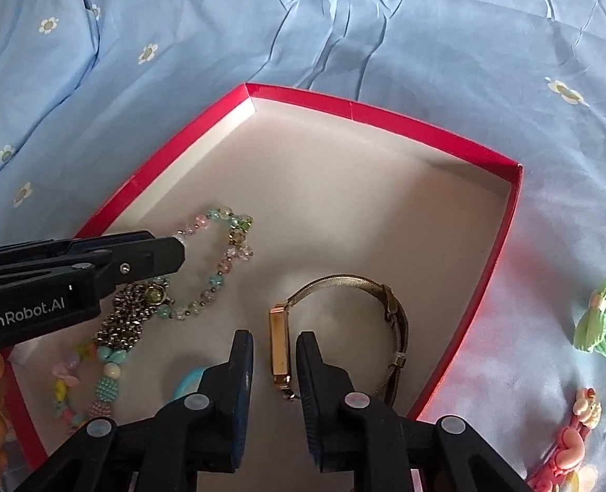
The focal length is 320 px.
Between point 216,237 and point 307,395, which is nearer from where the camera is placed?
point 307,395

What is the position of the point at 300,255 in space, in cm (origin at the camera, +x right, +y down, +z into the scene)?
(-0.1, 0.5, 16.8)

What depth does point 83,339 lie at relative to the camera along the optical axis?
15.9cm

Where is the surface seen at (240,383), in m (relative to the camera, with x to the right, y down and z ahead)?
(-0.017, 0.039, 0.084)

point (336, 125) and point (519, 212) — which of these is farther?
point (336, 125)

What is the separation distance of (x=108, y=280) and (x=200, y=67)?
0.367 metres

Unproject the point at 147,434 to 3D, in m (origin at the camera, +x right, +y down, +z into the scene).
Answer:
(-0.038, 0.047, 0.063)

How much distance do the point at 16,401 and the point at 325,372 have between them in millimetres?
194

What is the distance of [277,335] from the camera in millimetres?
122

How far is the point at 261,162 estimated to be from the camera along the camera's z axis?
0.704 ft

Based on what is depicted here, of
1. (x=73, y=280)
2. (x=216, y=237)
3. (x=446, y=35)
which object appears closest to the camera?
(x=73, y=280)

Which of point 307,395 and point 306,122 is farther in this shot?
point 306,122

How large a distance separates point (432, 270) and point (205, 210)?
141 millimetres

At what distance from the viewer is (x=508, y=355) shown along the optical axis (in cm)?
11.9

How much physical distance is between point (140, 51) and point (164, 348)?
1.785 ft

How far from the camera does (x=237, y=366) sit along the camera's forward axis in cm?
9.2

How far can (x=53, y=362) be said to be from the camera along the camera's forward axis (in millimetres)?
153

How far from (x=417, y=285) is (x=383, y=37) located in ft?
0.941

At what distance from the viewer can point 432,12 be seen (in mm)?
272

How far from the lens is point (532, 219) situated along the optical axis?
0.152 meters

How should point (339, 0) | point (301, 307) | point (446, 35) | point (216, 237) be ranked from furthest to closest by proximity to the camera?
point (339, 0) > point (446, 35) > point (216, 237) > point (301, 307)

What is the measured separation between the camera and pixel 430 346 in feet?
0.420

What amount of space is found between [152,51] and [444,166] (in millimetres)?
503
